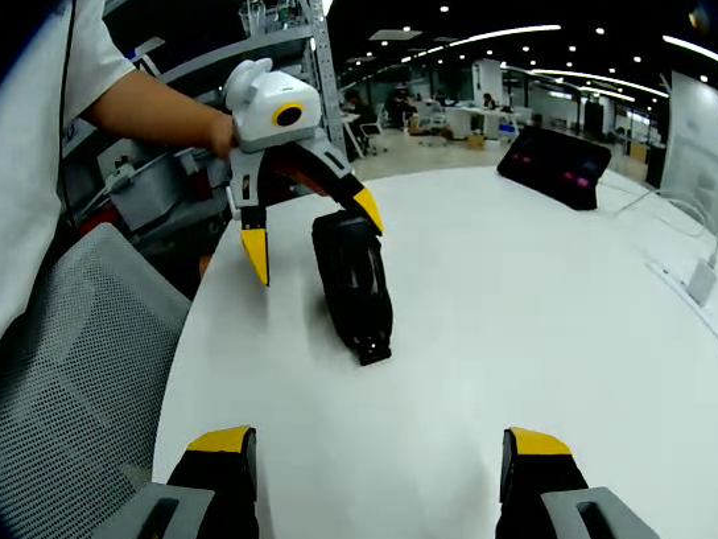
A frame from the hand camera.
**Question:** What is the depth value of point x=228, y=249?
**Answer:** 16.9 inches.

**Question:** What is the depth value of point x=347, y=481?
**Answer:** 5.1 inches.

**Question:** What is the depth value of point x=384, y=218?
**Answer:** 16.1 inches.

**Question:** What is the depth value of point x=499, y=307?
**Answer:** 8.8 inches.

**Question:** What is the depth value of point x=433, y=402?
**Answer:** 6.4 inches.

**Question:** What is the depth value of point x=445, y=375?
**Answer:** 7.0 inches.

